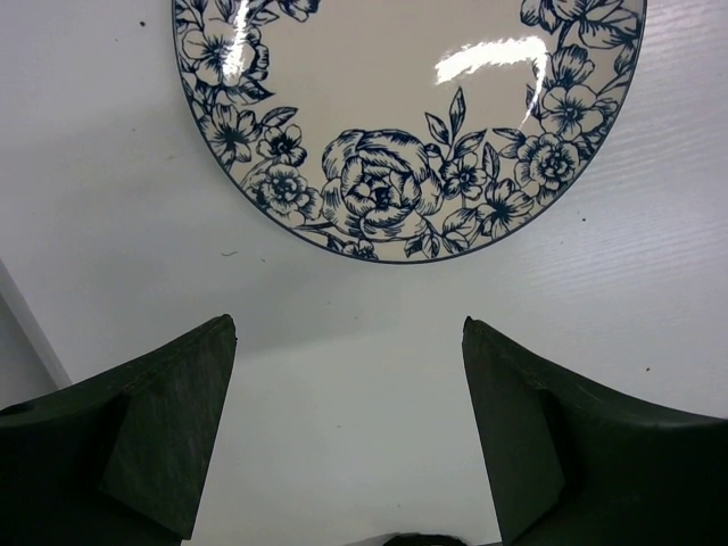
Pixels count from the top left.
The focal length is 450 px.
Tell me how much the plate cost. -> I can't tell the plate's price from a photo.
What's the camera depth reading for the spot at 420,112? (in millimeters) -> 233 millimeters
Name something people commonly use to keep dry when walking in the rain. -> An umbrella or a raincoat.
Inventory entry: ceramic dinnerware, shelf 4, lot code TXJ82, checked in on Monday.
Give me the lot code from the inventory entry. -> The lot code is TXJ82.
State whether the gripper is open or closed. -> The gripper is open.
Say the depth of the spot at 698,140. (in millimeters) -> 241 millimeters
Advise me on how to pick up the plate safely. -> Grip the rim gently and keep it level.
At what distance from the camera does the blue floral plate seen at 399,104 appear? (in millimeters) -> 232 millimeters
